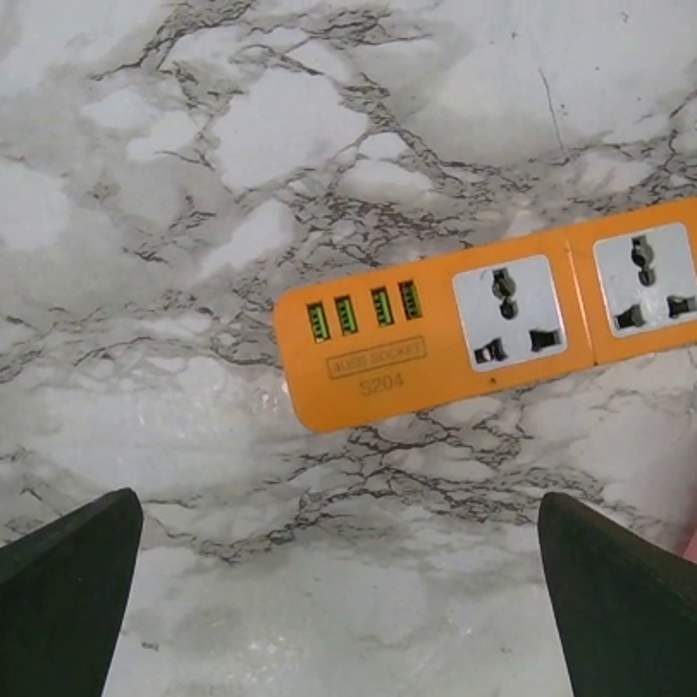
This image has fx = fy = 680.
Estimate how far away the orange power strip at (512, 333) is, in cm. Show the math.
Real size ≈ 4.7 cm
Edges: (492, 245), (524, 382)
Apparent size = √((524 − 492)² + (382 − 245)²) = 141 px
Distance = focal length × real size / apparent size = 680 × 4.7 / 141 = 22.7 cm
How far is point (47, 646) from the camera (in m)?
0.106
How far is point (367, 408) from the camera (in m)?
0.226
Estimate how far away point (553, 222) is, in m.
0.259
